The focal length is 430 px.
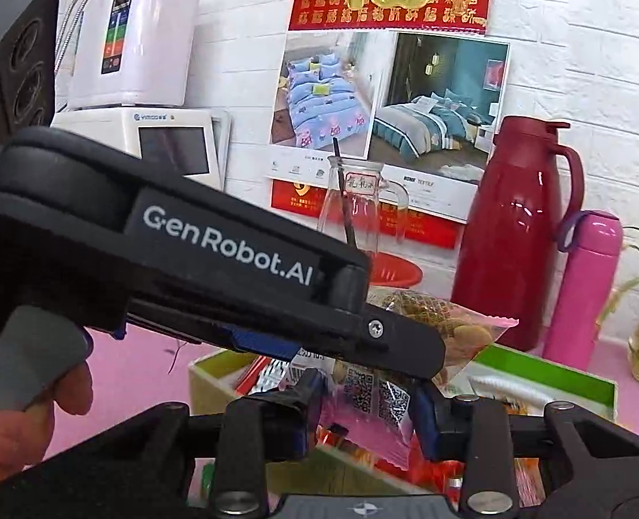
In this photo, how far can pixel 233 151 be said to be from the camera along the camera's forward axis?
850mm

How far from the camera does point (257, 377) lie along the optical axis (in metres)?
0.329

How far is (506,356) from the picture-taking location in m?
0.351

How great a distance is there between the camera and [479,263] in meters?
0.528

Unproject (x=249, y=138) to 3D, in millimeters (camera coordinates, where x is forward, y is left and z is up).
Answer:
(823, 140, 238)

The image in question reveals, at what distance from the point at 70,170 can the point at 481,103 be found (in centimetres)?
60.9

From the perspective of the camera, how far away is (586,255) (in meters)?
0.412

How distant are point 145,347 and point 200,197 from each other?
411 mm

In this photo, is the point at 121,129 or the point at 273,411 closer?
the point at 273,411

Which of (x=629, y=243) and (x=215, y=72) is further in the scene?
(x=215, y=72)

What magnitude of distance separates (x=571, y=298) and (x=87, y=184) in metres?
0.489

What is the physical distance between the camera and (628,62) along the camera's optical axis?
1.498 feet

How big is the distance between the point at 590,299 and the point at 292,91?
1.947 feet

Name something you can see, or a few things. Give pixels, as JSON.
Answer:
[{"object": "packet", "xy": [366, 408]}]

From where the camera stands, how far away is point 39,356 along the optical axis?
0.100m

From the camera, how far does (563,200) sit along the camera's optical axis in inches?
20.51

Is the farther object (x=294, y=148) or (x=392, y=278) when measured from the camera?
(x=294, y=148)

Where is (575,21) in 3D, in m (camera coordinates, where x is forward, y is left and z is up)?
(0.485, -0.368, 0.361)
